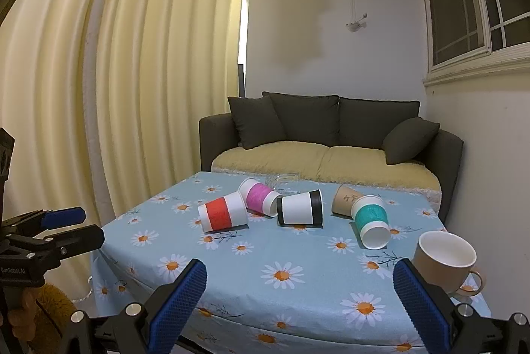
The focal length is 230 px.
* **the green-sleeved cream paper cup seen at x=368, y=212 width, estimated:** 5.9cm
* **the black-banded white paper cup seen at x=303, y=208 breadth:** 6.2cm
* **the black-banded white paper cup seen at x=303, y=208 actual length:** 9.1cm
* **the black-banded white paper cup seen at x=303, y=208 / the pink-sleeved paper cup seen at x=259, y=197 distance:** 10.5cm
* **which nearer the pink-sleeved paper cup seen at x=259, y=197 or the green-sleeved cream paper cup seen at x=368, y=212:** the green-sleeved cream paper cup
